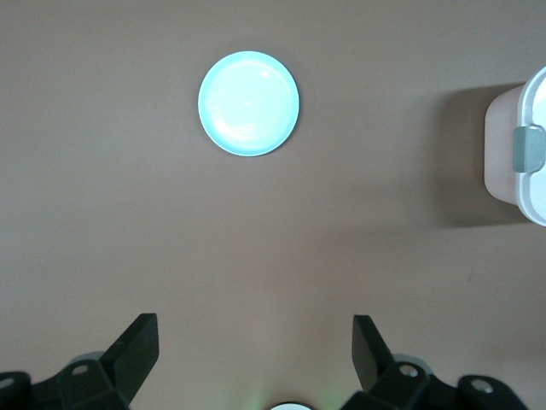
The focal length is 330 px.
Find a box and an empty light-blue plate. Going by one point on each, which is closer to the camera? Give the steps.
Box: at (521, 146), depth ≈ 46.6 cm
Empty light-blue plate: at (248, 104), depth ≈ 61.3 cm
Depths: 46.6 < 61.3
Closer: box
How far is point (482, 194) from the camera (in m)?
0.63
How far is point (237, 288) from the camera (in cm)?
68.0
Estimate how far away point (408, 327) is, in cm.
67.7
